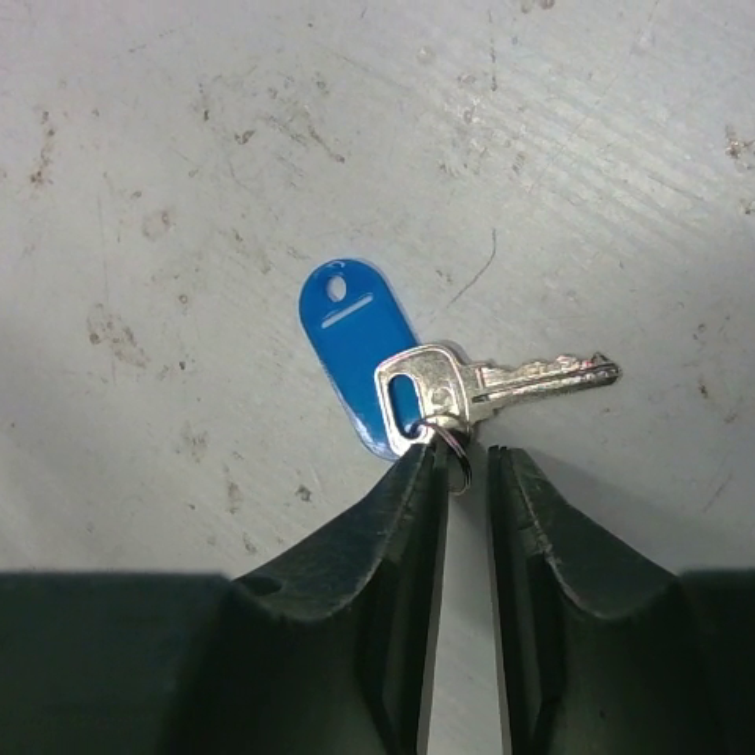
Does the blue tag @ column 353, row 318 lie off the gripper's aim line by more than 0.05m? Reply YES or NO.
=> NO.
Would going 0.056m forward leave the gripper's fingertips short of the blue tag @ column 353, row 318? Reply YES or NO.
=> NO.
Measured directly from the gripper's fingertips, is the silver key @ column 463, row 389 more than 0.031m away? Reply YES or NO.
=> NO.
